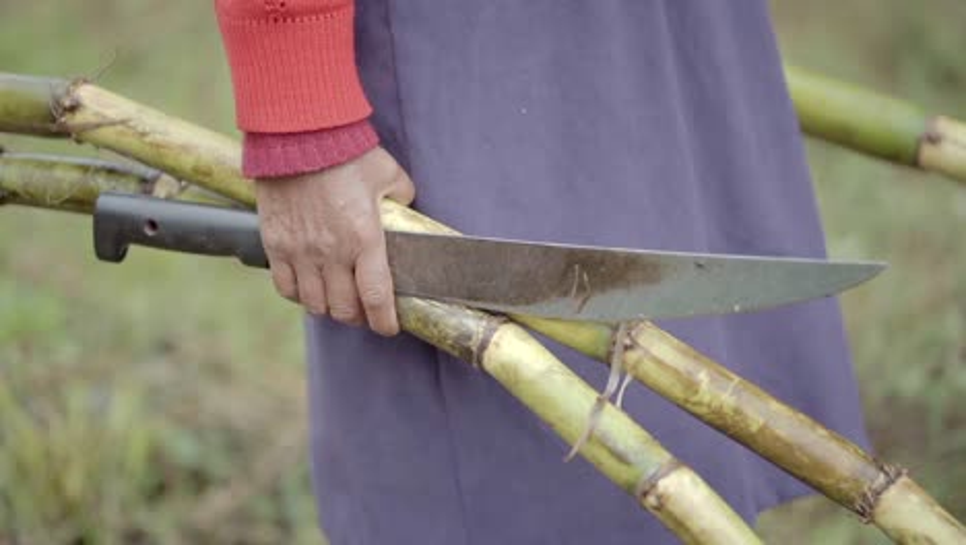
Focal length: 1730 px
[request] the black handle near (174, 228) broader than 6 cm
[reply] no
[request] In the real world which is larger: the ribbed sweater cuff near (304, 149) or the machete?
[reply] the machete
